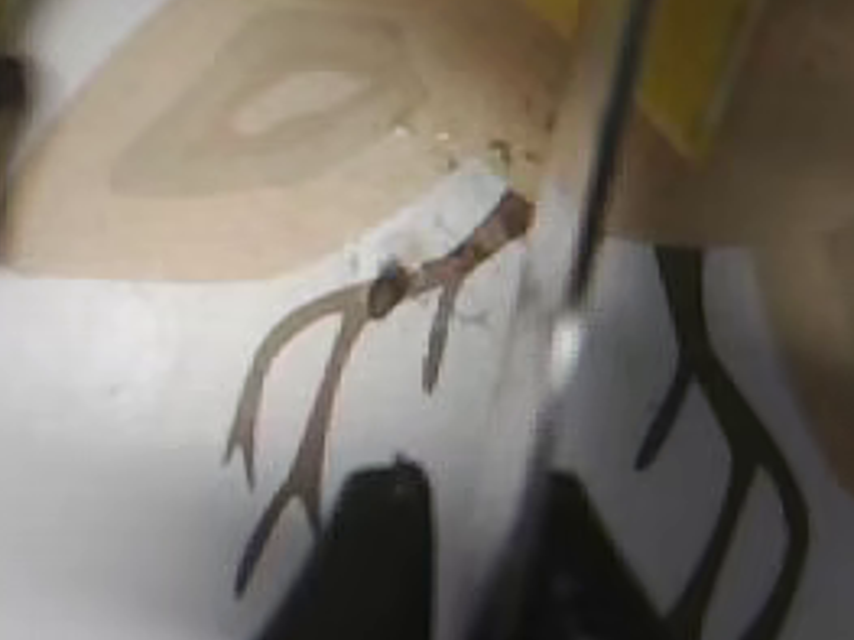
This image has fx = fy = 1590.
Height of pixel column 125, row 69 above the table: 0.0 centimetres.
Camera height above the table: 19.1 centimetres.
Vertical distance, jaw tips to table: 7.0 centimetres.
